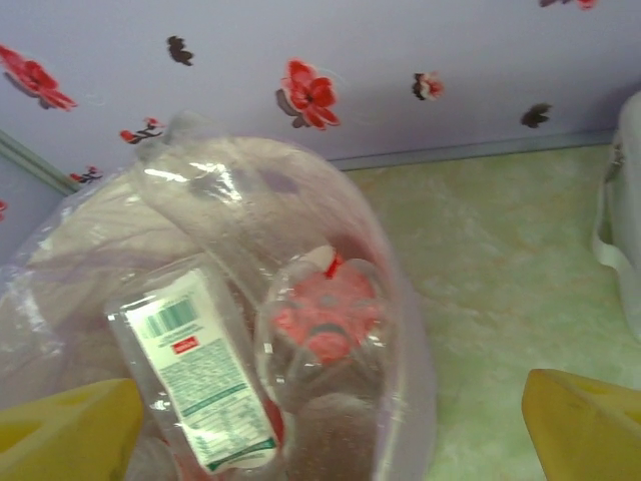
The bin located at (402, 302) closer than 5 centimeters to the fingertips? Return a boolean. False
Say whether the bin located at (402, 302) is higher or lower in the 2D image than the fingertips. In the 2D image, the bin located at (402, 302) appears higher than the fingertips.
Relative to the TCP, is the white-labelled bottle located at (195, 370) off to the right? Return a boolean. False
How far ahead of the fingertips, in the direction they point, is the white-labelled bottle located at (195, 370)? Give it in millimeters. Roughly 94 millimeters ahead of the tips.
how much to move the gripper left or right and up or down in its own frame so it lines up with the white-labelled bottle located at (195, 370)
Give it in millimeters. You'd move 72 millimeters to the left and 81 millimeters down.
